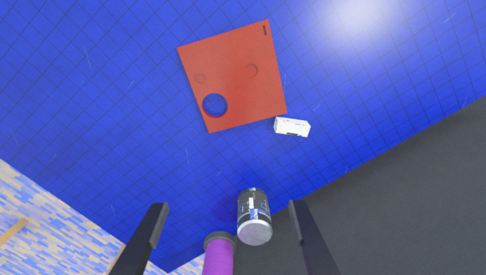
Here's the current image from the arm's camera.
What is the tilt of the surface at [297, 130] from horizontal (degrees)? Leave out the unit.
0
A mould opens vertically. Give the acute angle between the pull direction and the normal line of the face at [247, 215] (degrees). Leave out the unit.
90
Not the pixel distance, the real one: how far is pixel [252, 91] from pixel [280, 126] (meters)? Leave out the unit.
0.09
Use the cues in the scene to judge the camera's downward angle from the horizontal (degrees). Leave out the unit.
65
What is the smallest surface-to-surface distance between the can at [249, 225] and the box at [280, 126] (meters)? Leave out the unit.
0.16
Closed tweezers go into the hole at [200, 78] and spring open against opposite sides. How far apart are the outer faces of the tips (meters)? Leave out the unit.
0.02
